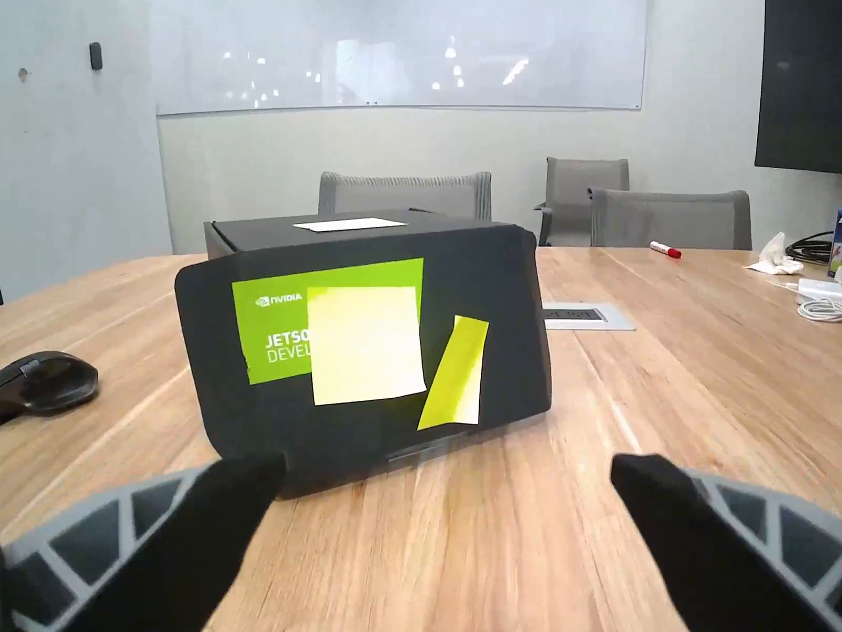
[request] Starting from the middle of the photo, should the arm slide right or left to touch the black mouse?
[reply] left
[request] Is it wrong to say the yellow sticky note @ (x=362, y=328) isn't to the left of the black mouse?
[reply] no
